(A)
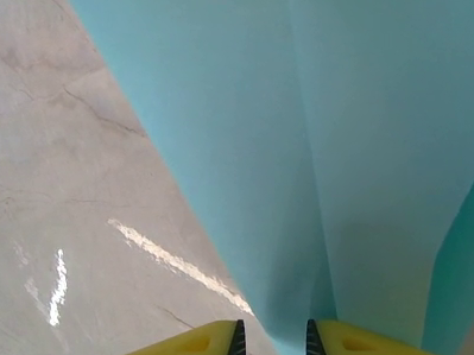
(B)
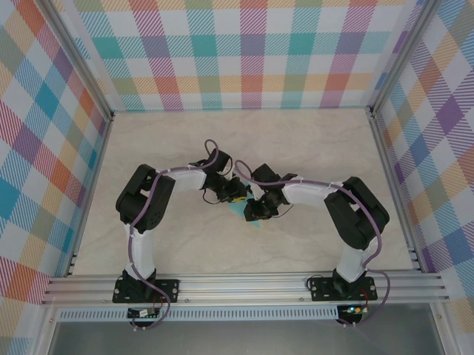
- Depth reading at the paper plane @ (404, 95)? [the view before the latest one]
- 71 mm
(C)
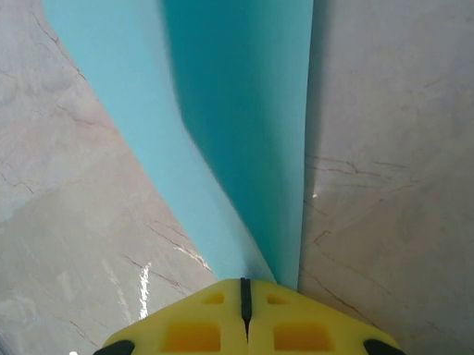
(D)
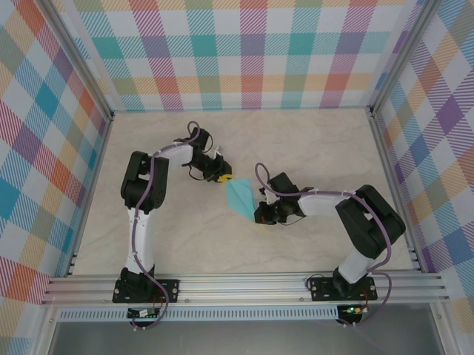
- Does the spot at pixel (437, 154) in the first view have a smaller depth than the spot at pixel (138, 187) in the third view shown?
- Yes
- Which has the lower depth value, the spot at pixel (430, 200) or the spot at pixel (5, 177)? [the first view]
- The spot at pixel (430, 200)
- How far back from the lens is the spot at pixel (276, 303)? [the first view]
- 100 mm
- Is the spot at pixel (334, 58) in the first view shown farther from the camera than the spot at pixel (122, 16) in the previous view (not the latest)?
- No
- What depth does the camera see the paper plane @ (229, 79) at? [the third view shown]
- 79 mm
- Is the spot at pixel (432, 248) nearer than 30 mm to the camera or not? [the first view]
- No
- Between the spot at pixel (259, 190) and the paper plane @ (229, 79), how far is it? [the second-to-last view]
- 26 mm
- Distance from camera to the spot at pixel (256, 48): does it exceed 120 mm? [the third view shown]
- No
